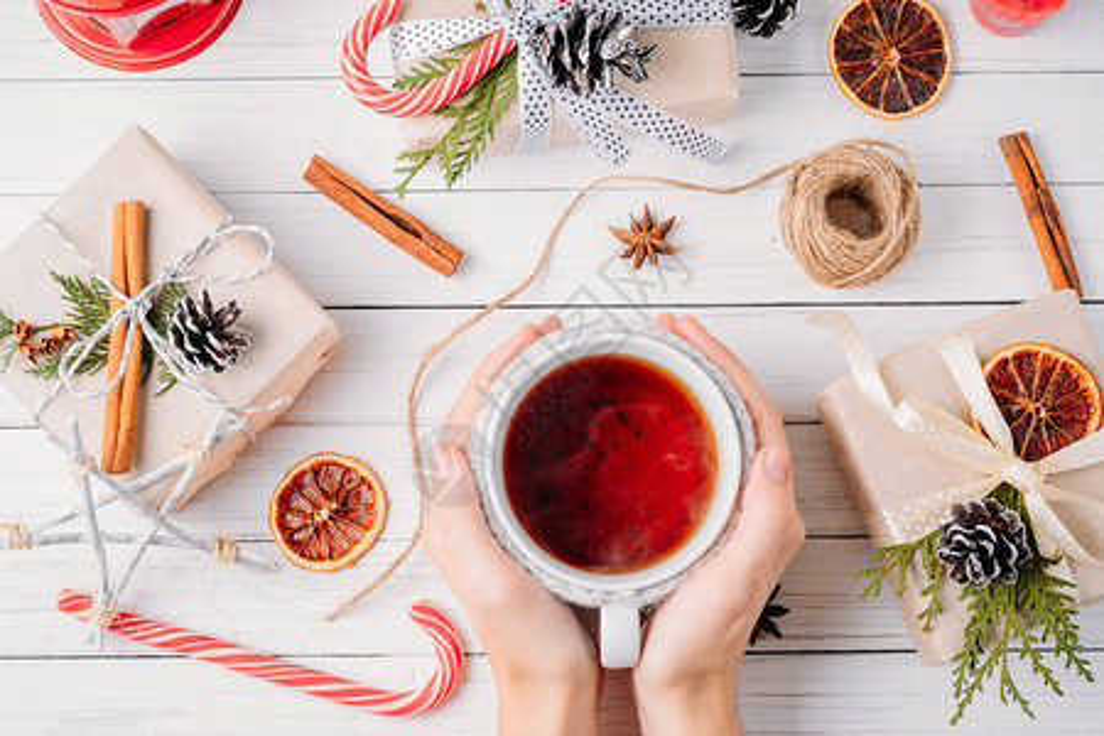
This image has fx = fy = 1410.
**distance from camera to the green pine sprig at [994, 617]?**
around 49.5 cm

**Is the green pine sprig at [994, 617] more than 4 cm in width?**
yes

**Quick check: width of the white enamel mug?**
around 8.6 cm

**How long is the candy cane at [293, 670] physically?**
around 15.0 cm

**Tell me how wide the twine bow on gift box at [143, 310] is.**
around 10.0 cm

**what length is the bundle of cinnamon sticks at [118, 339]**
around 9.7 cm

